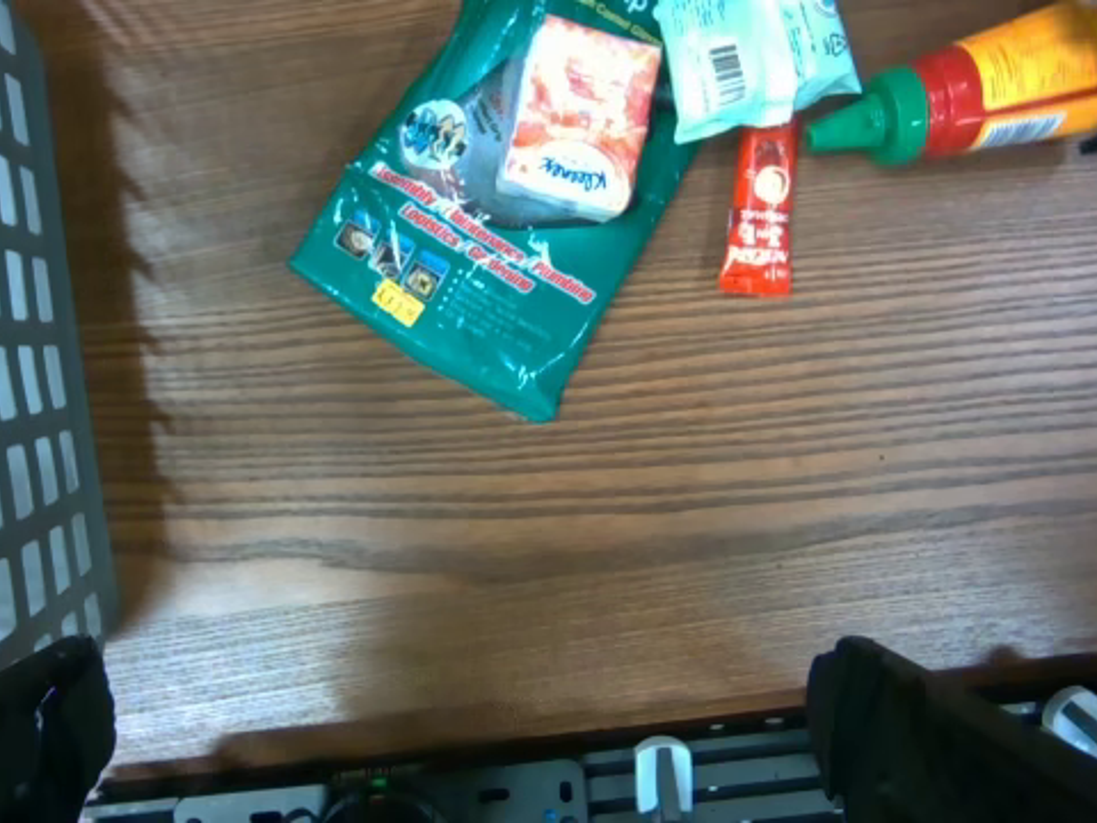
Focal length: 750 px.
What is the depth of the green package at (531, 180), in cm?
33.4
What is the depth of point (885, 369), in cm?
36.1
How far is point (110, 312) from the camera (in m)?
0.356
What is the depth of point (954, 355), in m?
0.360
